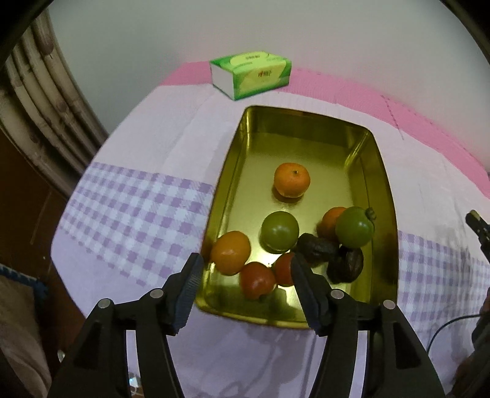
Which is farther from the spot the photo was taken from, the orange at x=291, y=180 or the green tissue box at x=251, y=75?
The green tissue box
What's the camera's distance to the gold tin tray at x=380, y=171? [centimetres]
Roughly 17.5 cm
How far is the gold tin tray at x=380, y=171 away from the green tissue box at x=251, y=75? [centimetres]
Roughly 25.3 cm
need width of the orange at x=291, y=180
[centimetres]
Roughly 3.9 cm
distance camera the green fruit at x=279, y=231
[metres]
Roughly 0.162 m
